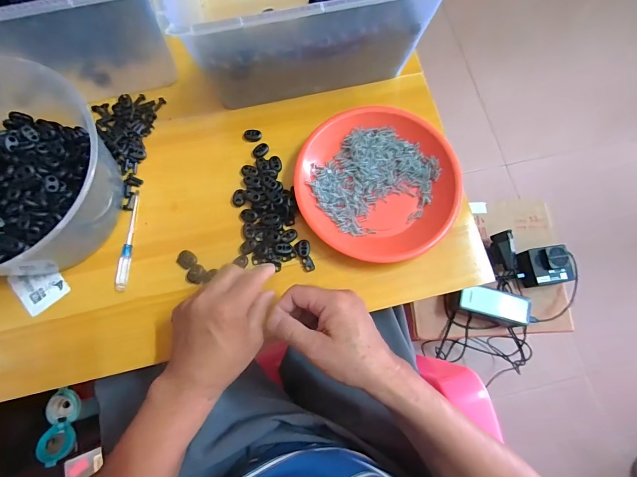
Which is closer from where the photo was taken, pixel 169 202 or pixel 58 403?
pixel 169 202

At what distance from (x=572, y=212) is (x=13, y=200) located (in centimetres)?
195.9

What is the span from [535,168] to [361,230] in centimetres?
166.9

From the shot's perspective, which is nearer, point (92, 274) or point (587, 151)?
point (92, 274)

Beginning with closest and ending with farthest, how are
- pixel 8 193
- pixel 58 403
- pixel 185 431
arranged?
1. pixel 185 431
2. pixel 8 193
3. pixel 58 403

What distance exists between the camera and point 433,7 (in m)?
0.382

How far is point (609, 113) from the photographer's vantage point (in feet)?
4.287

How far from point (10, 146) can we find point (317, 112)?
0.369 metres

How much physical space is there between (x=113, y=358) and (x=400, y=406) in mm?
302

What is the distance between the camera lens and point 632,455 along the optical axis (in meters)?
0.789

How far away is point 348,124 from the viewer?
17.44 inches

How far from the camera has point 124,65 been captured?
0.476m

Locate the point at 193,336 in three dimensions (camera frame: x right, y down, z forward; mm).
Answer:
(-115, 91, 313)

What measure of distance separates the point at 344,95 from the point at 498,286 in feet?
1.562

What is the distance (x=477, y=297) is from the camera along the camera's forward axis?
615mm

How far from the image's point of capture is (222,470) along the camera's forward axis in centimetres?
39.3

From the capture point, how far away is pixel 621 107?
1252 mm

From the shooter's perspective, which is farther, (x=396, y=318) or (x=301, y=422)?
(x=396, y=318)

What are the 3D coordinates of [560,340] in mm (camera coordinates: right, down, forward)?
(632, 268, 870)

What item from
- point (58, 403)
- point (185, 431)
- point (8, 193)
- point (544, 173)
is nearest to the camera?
point (185, 431)

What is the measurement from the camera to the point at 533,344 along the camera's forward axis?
0.889 meters

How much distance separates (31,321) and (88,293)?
0.207 feet

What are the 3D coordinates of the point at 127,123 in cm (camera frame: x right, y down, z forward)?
(-24.4, -14.6, 44.8)
